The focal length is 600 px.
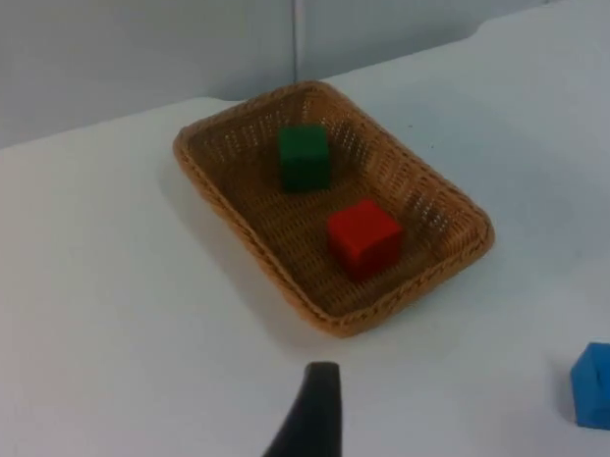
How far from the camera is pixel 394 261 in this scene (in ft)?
1.852

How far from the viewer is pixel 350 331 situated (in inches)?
18.43

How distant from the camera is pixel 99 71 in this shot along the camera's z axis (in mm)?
679

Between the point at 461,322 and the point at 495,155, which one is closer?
the point at 461,322

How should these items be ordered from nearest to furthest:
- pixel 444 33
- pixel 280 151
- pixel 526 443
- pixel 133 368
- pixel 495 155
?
pixel 526 443, pixel 133 368, pixel 280 151, pixel 495 155, pixel 444 33

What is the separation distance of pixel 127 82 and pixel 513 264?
18.52 inches

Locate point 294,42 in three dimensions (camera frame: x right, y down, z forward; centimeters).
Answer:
(-1.4, -23.5, 76.7)

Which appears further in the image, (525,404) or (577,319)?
(577,319)

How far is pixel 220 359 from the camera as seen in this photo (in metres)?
0.520

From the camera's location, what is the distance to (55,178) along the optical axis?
0.668 m

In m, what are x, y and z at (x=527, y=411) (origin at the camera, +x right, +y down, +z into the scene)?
(0.180, 0.148, 0.487)

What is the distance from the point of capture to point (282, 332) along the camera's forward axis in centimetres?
53.6

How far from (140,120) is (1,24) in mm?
182

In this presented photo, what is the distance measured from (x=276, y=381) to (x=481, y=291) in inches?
8.27

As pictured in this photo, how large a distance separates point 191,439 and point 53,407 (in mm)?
118

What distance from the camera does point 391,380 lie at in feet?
1.657

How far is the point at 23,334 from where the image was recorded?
537 millimetres
